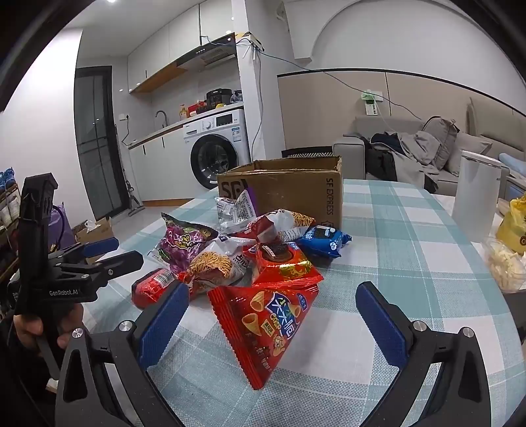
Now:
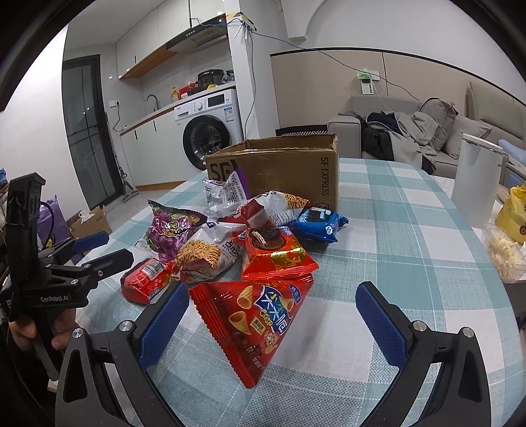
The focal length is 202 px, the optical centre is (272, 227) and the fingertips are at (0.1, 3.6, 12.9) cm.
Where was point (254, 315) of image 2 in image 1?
[265, 318]
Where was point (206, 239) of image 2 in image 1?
[218, 252]
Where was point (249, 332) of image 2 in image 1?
[260, 333]
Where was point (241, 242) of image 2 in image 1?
[251, 256]
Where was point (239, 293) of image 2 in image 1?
[252, 297]
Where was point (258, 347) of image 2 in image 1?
[267, 348]
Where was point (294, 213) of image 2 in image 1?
[301, 231]
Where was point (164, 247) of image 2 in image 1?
[176, 259]
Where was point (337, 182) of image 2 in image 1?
[341, 202]
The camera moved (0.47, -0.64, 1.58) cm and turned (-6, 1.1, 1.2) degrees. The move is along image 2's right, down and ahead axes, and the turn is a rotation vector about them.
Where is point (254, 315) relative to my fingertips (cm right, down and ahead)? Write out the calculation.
In image 1: (265, 318)
Lens distortion: small
Corrected for the turn = (265, 318) rotated by (6, -1.1, -1.2) degrees = (263, 294)
Disparity in y = 294 - 315 = -21 px
Pixels from centre = 294 - 227 = 67 px
Depth = (focal length * move down - pixels from centre * move ahead) / disparity = (202 * (-0.64) - 67 * 1.58) / (-21) = (-129.28 - 105.86) / (-21) = -235.14 / (-21) = 11.2 cm
Right of the camera ~ -1.0 cm
Down from the camera ~ 5.3 cm
From the fingertips = (right, down, depth) - fingertips = (-1.0, 5.3, 11.2) - (0.1, 3.6, 12.9) = (-1.1, 1.7, -1.7) cm
Is that point where the fingertips would close? maybe
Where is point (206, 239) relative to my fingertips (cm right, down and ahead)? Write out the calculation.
In image 1: (218, 252)
Lens distortion: small
Corrected for the turn = (218, 252) rotated by (6, -1.1, -1.2) degrees = (215, 232)
Disparity in x = 215 - 206 = 9 px, too small to triangulate
Depth by eye ~ 19.1 cm
Right of the camera ~ -6.5 cm
Down from the camera ~ 1.3 cm
From the fingertips = (right, down, depth) - fingertips = (-6.5, 1.3, 19.1) - (0.1, 3.6, 12.9) = (-6.6, -2.3, 6.2) cm
Is that point where the fingertips would close? no
